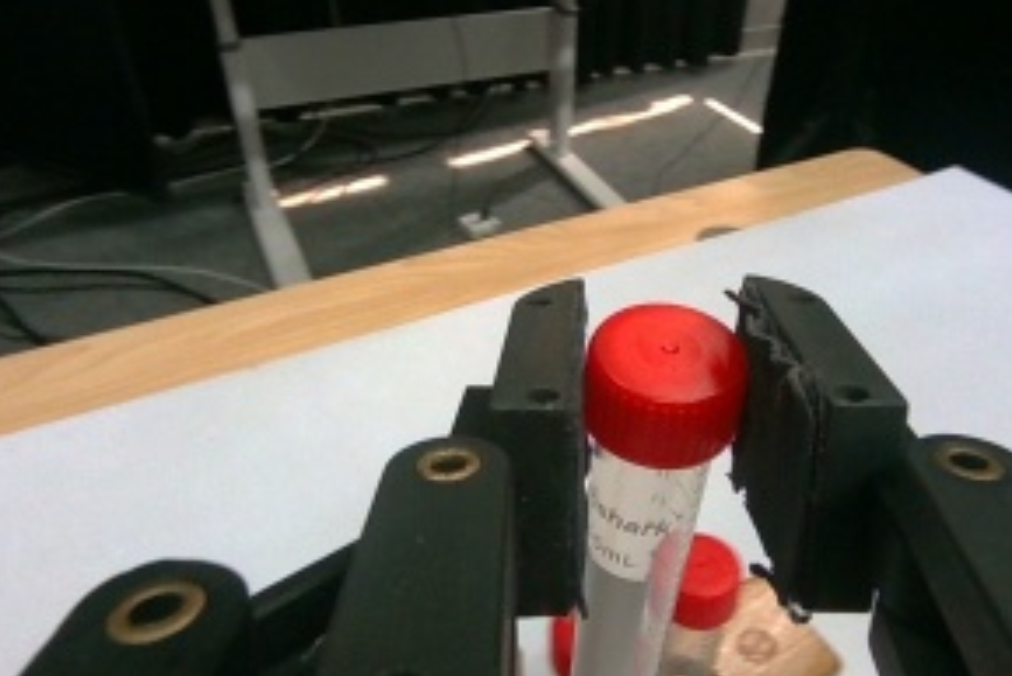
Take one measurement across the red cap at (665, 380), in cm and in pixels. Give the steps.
True size ≈ 2.0 cm
Edge pixels: (665, 306), (665, 467)
Apparent size = 467 − 306 = 161 px
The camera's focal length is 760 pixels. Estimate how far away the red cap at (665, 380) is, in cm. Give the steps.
Depth = focal length × true size ÷ apparent size = 760 × 2.0 ÷ 161 = 9.4 cm
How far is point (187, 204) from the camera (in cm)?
176.2
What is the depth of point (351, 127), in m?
2.105
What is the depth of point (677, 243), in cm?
58.3
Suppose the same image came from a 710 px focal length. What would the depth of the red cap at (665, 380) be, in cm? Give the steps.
Depth = focal length × true size ÷ apparent size = 710 × 2.0 ÷ 161 = 8.8 cm
